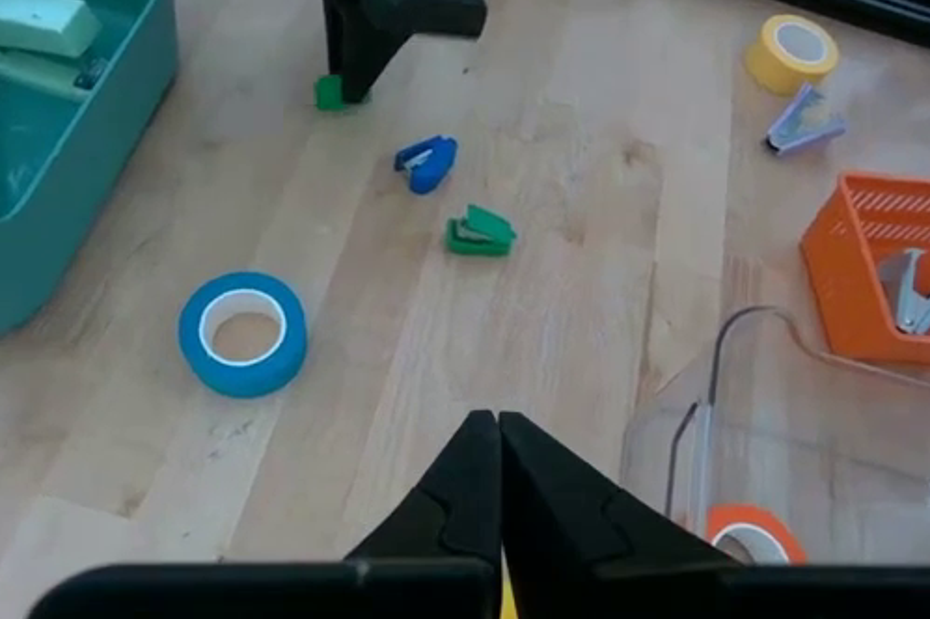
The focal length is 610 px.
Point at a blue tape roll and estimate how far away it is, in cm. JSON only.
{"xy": [243, 291], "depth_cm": 31.1}
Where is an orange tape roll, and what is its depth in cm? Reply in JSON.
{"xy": [740, 522], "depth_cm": 29.6}
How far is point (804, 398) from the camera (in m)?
0.36
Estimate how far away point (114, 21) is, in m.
0.38
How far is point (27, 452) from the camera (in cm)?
28.7
